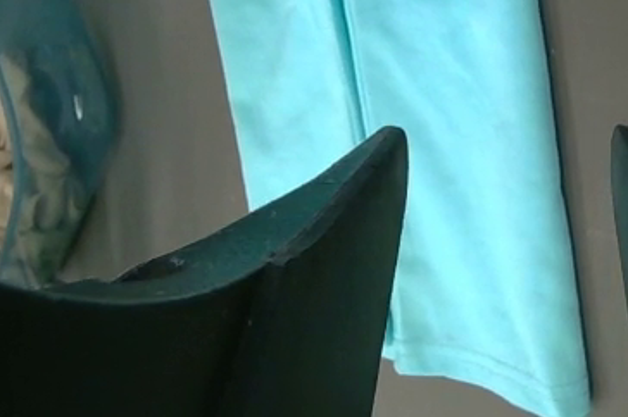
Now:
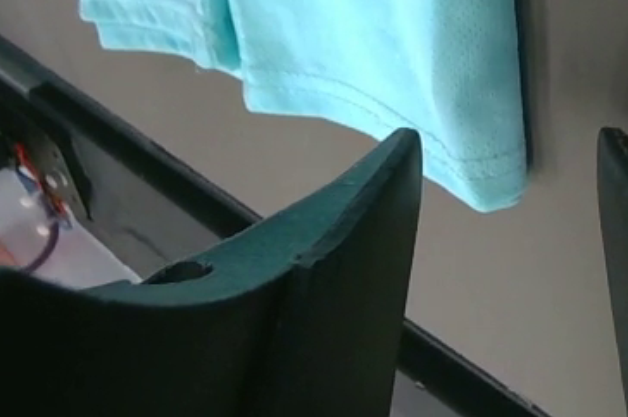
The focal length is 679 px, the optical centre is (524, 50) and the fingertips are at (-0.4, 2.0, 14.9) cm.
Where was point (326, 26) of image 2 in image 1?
[457, 310]
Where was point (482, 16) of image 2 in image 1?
[558, 291]
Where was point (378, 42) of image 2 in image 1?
[492, 316]
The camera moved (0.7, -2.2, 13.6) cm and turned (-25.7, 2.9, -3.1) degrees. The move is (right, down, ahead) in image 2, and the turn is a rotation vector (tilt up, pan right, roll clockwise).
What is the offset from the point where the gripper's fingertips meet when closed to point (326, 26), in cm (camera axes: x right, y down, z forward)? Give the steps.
In image 1: (457, 310)
Lens distortion: small
With the camera's turn undone = (457, 310) rotated by (25.7, -2.9, 3.1) degrees = (422, -10)
Parallax in x = 422 - 326 = 96 px
Pixels from centre = 422 - 524 = -102 px
Depth = (focal length * move right - pixels from centre * move ahead) / parallax = (679 * 0.7 - (-102) * 13.6) / 96 = (475.3 - (-1387.2)) / 96 = 1862.5 / 96 = 19.4 cm
Right of the camera = (x - centre x) * depth / focal length = (326 - 524) * 19.4 / 679 = -5.7 cm
Down from the camera = (y - centre y) * depth / focal length = (26 - 50) * 19.4 / 679 = -0.7 cm
From the fingertips = (right, down, depth) - fingertips = (-5.7, -0.7, 19.4) - (-0.4, 2.0, 14.9) = (-5.3, -2.7, 4.5) cm
Is that point where the fingertips would close? no
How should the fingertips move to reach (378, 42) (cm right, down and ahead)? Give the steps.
In image 1: (492, 316)
Lens distortion: small
With the camera's turn undone = (492, 316) rotated by (25.7, -2.9, 3.1) degrees = (455, -4)
Parallax in x = 455 - 378 = 77 px
Pixels from centre = 455 - 524 = -69 px
Depth = (focal length * move right - pixels from centre * move ahead) / parallax = (679 * 0.7 - (-69) * 13.6) / 77 = (475.3 - (-938.4)) / 77 = 1413.7 / 77 = 18.4 cm
Right of the camera = (x - centre x) * depth / focal length = (378 - 524) * 18.4 / 679 = -4.0 cm
Down from the camera = (y - centre y) * depth / focal length = (42 - 50) * 18.4 / 679 = -0.2 cm
From the fingertips = (right, down, depth) - fingertips = (-4.0, -0.2, 18.4) - (-0.4, 2.0, 14.9) = (-3.6, -2.2, 3.5) cm
Is that point where the fingertips would close? no
